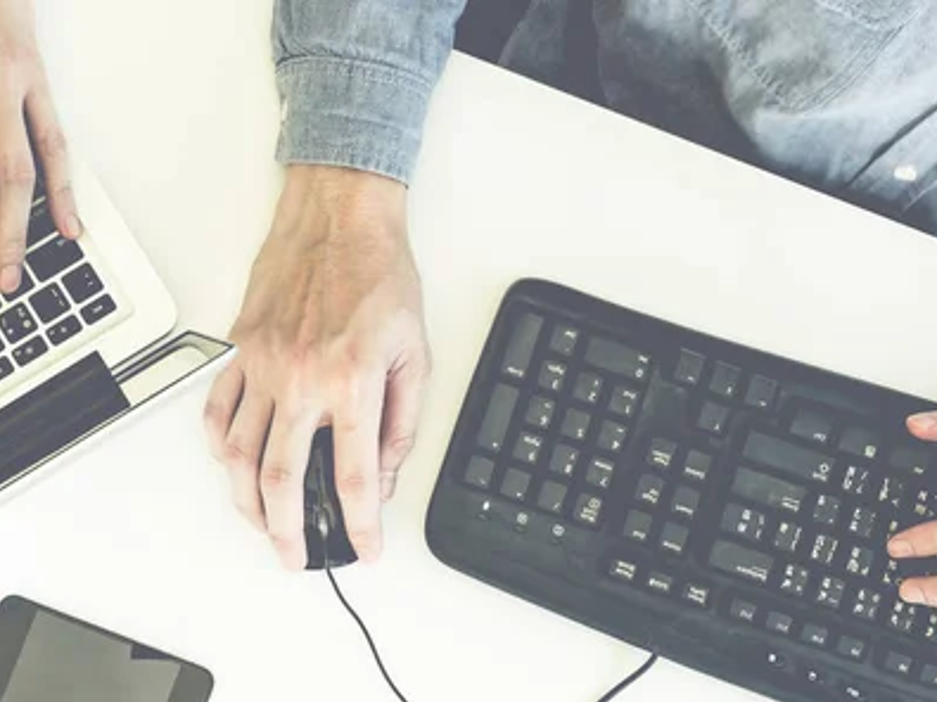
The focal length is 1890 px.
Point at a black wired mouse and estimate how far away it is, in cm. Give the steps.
Location: (326, 508)
Opposite edges: (321, 428), (328, 568)
Apparent span = √((328 − 321)² + (568 − 428)²) = 140 px
True span ≈ 6.8 cm
Distance = focal length × true span / apparent span = 1890 × 6.8 / 140 = 91.8 cm
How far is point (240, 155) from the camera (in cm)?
94.9
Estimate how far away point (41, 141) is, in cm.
91.5
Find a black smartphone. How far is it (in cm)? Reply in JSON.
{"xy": [91, 686], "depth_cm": 94.1}
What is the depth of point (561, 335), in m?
0.902
